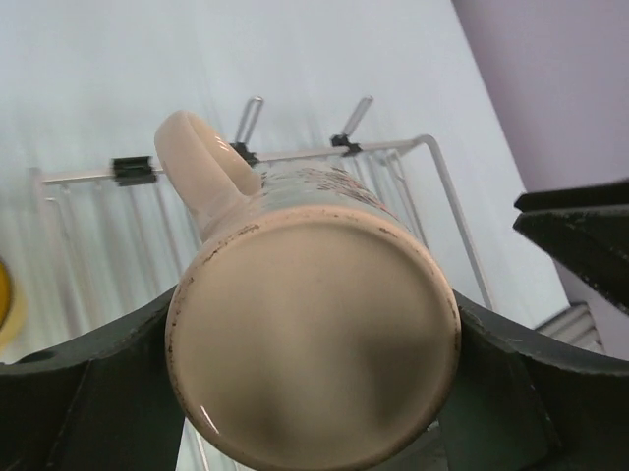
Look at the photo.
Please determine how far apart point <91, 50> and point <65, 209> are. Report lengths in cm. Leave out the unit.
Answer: 17.4
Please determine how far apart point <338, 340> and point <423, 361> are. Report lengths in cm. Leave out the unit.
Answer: 2.2
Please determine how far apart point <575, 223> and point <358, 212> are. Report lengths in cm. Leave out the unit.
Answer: 20.4
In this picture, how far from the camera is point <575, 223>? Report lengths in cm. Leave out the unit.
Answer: 23.0
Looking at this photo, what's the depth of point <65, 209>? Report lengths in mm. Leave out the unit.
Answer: 343
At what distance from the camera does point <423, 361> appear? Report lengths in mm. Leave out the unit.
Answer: 97
